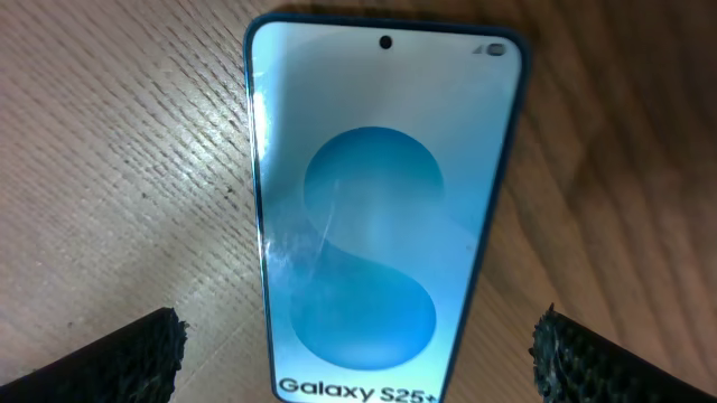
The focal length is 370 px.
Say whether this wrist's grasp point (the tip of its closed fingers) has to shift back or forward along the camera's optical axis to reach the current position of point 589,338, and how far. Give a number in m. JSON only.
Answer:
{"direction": "back", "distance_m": 0.019}

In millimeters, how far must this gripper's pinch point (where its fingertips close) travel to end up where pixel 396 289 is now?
38

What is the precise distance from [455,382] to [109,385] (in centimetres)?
13.9

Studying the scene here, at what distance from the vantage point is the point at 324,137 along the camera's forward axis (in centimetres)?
10.6

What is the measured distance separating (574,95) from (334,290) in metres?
0.100

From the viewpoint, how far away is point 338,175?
0.112 m

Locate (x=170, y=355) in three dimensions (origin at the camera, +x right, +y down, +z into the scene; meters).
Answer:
(-0.048, 0.038, 0.091)

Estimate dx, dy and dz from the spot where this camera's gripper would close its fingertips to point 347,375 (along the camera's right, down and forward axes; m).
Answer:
(-0.005, 0.039, 0.058)

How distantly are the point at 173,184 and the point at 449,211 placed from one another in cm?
9.3

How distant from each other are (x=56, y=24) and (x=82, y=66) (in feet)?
0.038

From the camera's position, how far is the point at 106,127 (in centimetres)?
11.5

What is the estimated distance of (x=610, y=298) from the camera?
0.457 feet

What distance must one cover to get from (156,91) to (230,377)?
129mm

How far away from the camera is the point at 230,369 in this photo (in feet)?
0.543

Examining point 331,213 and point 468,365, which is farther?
point 468,365

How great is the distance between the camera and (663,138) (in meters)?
0.111

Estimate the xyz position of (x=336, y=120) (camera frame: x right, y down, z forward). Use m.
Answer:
(-0.007, -0.023, 0.104)

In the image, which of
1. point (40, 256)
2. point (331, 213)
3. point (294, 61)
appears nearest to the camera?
point (294, 61)

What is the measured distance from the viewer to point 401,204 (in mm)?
115

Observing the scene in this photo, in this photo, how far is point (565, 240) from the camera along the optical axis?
0.128 metres

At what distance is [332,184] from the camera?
11.3 cm

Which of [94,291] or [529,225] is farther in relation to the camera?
[94,291]

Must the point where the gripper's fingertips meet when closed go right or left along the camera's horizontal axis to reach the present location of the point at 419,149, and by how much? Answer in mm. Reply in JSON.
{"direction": "right", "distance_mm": 18}

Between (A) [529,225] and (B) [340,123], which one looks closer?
(B) [340,123]

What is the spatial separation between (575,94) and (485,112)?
1.15 inches

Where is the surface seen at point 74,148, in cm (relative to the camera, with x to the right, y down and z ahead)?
(-9.4, -1.8, 11.8)

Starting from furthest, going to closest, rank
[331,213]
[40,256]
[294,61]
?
1. [40,256]
2. [331,213]
3. [294,61]
